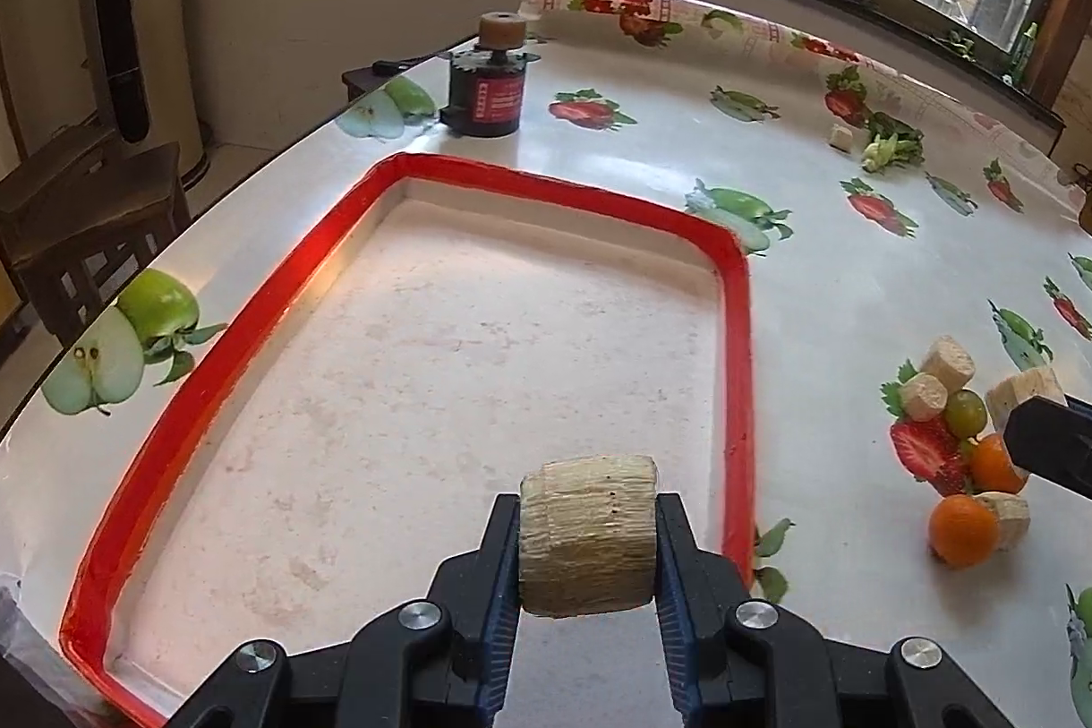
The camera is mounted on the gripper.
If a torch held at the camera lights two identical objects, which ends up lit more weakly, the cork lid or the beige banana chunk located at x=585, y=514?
The cork lid
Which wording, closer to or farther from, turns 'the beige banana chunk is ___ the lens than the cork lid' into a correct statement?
Closer to
